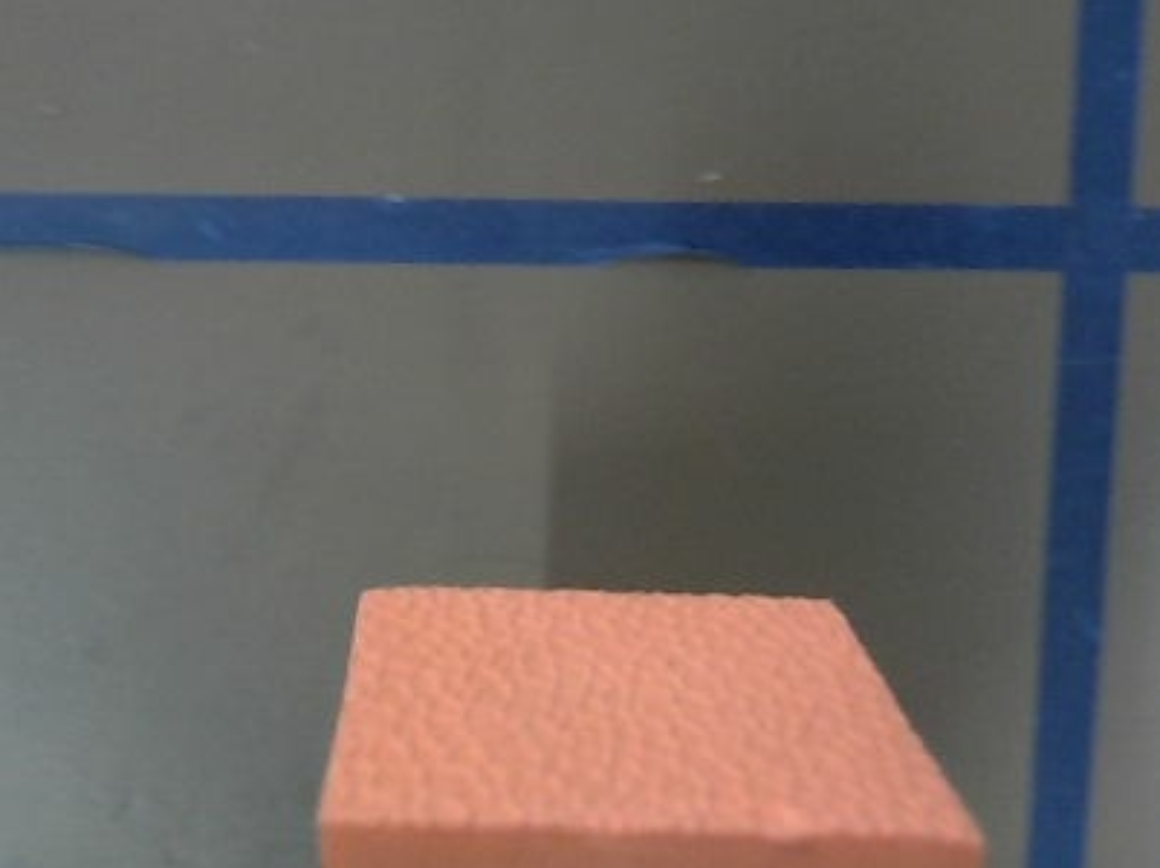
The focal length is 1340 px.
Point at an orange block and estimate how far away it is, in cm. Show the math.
Position in the image: (652, 854)
Opposite edges: (325, 857), (982, 857)
Size in the image = 982 - 325 = 657 px
True size ~ 5.8 cm
Depth = focal length * true size / size in the image = 1340 * 5.8 / 657 = 11.8 cm
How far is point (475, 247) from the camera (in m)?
0.203
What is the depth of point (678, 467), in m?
0.209
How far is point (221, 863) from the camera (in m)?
0.220
